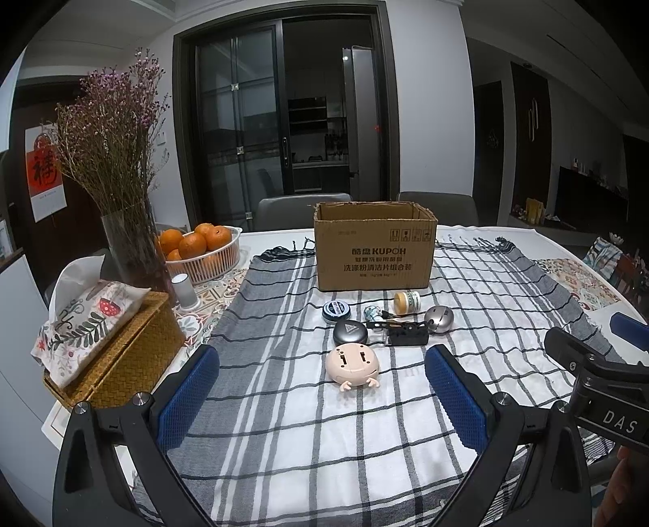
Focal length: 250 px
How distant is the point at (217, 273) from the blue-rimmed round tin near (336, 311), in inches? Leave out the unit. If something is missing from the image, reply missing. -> 13.3
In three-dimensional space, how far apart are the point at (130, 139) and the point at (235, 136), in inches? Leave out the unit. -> 55.7
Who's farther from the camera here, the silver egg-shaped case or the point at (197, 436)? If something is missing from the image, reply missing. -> silver egg-shaped case
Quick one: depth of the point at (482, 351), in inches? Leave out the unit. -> 12.6
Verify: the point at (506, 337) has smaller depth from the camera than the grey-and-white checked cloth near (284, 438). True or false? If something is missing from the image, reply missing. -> False
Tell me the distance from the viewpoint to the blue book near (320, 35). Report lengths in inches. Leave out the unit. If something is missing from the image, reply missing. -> missing
